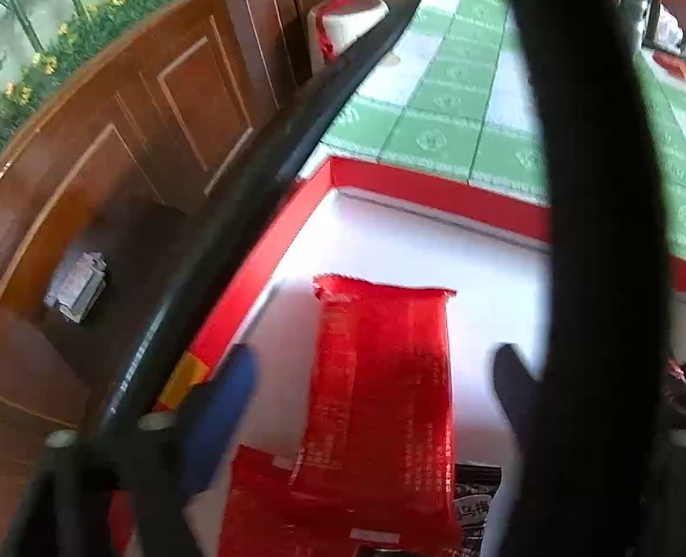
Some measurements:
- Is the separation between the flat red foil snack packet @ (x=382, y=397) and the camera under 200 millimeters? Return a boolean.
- True
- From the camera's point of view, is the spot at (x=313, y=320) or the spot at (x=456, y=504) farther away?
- Given the spot at (x=456, y=504) and the spot at (x=313, y=320), the farther one from the lens is the spot at (x=313, y=320).
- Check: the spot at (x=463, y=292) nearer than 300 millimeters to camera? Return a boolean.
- True
